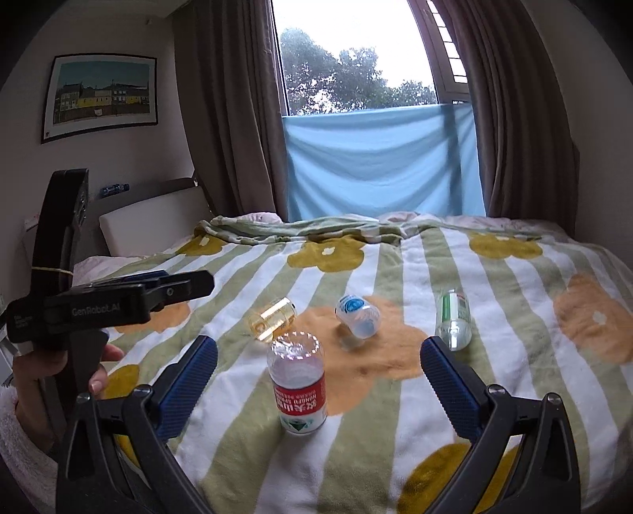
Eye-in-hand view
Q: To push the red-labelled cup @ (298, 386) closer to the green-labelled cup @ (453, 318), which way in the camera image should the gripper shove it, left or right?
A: right
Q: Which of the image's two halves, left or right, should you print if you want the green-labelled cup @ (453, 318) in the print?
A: right
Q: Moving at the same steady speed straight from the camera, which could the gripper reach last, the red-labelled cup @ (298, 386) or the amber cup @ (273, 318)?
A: the amber cup
